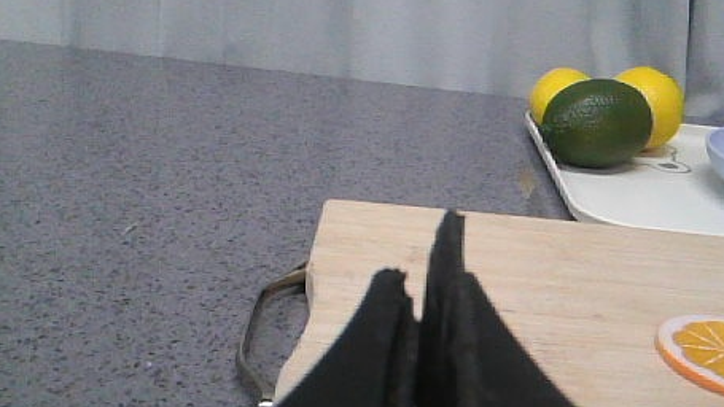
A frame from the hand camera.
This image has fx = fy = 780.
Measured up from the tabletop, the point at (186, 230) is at 0.00 m.
